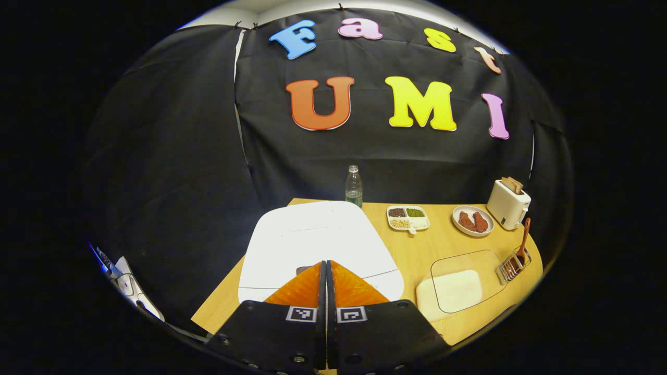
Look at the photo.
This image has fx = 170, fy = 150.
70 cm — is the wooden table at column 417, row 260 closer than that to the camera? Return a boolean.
true
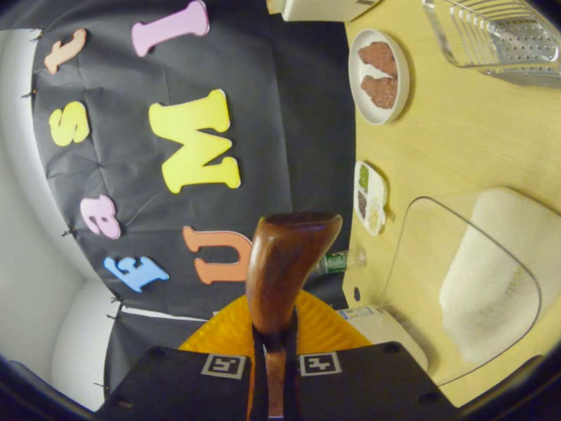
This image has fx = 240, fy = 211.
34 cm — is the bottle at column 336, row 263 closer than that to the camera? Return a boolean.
false
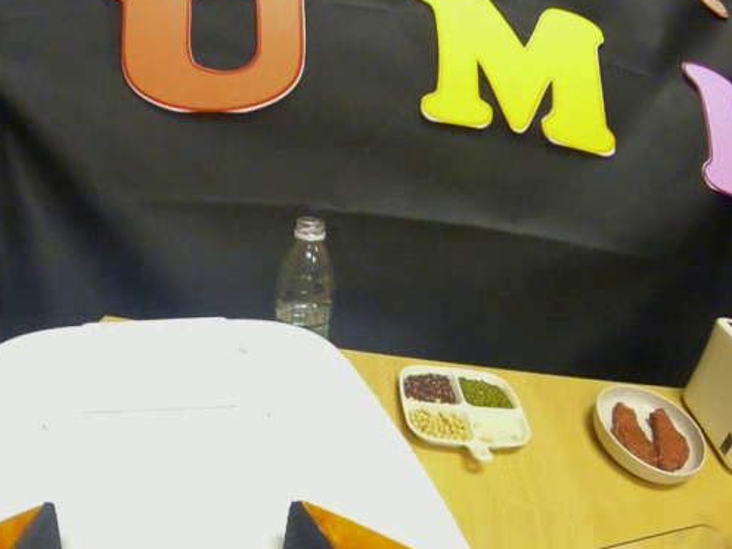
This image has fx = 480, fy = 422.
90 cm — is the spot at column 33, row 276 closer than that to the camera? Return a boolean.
true
